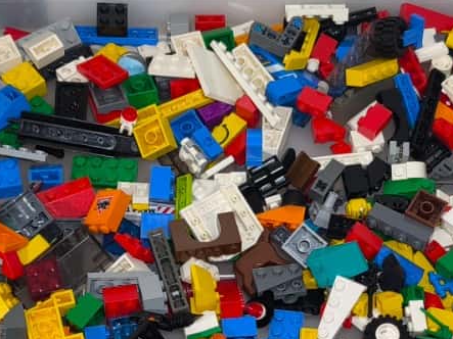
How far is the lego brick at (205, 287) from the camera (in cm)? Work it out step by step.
Endpoints: (200, 261), (205, 313)
Actual size ≈ 2.6 cm
Size in the image = √((205 − 200)² + (313 − 261)²) = 52 px
Focal length ≈ 1160 px
Distance from the camera = focal length × actual size ÷ size in the image = 1160 × 2.6 ÷ 52 = 58.0 cm
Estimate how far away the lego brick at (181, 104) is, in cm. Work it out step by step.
Endpoints: (163, 115), (207, 96)
Actual size ≈ 2.6 cm
Size in the image = √((207 − 163)² + (115 − 96)²) = 48 px
Distance from the camera = focal length × actual size ÷ size in the image = 1160 × 2.6 ÷ 48 = 62.8 cm
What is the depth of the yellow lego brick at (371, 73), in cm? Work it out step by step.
Endpoints: (344, 81), (398, 64)
Actual size ≈ 2.9 cm
Size in the image = √((398 − 344)² + (81 − 64)²) = 57 px
Distance from the camera = focal length × actual size ÷ size in the image = 1160 × 2.9 ÷ 57 = 59.0 cm
